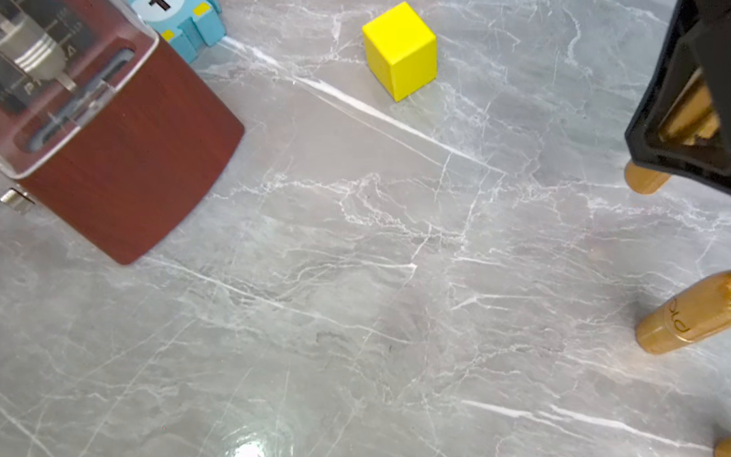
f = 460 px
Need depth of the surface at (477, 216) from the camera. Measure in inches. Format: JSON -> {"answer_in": 9.3}
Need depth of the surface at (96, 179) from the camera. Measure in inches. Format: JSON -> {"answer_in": 8.7}
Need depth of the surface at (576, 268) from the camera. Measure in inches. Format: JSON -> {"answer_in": 8.5}
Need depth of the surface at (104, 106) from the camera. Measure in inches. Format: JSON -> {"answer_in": 8.4}
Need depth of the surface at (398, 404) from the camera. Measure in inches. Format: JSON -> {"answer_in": 8.1}
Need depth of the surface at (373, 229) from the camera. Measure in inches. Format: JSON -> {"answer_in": 9.5}
